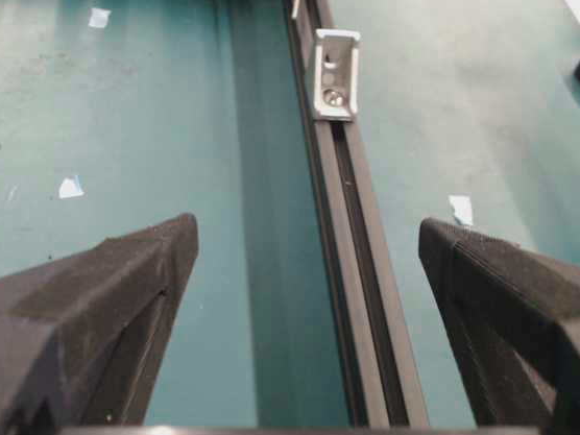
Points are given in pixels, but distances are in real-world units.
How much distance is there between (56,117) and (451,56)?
231mm

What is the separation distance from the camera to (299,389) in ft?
0.783

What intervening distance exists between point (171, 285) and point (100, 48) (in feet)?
0.775

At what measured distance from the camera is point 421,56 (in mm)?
394

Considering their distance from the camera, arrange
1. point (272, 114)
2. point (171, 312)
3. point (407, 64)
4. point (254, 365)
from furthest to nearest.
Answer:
1. point (407, 64)
2. point (272, 114)
3. point (254, 365)
4. point (171, 312)

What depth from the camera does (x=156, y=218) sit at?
0.278 metres

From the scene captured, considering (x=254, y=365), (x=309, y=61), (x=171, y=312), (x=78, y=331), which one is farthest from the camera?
(x=309, y=61)

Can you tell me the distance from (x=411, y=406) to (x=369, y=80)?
0.211m

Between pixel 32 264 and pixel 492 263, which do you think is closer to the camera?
pixel 492 263

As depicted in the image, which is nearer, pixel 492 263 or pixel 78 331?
pixel 78 331

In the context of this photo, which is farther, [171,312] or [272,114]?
[272,114]

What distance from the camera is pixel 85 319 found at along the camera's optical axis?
9.4 centimetres

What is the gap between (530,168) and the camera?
1.127ft

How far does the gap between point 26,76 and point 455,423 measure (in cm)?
24.9

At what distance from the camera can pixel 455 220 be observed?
12.19 inches

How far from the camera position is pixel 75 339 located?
0.091m

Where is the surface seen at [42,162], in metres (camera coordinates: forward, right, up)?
(0.287, -0.107, 0.024)

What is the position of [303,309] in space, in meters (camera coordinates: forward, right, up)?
(0.261, 0.005, -0.036)

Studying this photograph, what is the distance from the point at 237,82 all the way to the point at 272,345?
155 millimetres

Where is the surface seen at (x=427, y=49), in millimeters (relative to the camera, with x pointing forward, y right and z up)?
(400, 83, 102)

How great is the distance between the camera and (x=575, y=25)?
451 mm

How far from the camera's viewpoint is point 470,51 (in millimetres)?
407

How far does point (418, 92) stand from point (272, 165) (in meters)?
0.110
